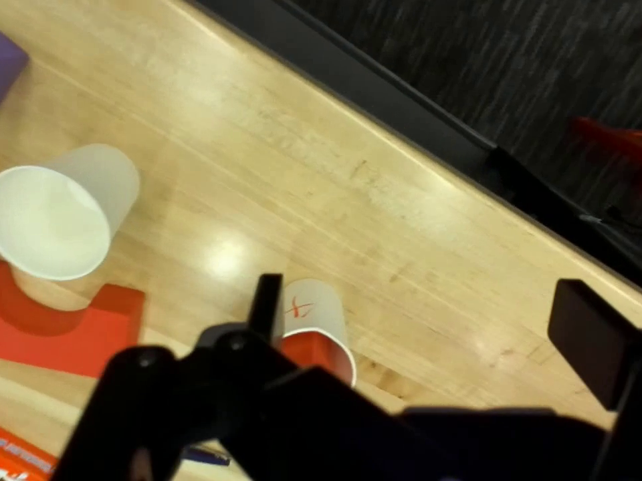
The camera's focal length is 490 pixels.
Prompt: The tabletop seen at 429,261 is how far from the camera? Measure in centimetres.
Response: 41.7 centimetres.

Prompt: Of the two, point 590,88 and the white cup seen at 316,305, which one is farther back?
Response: Point 590,88.

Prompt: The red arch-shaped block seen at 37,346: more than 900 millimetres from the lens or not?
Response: Nope.

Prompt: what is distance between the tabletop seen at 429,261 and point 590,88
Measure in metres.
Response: 1.191 metres.

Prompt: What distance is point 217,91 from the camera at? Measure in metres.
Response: 0.359 metres.

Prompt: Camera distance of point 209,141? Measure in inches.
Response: 14.8 inches.

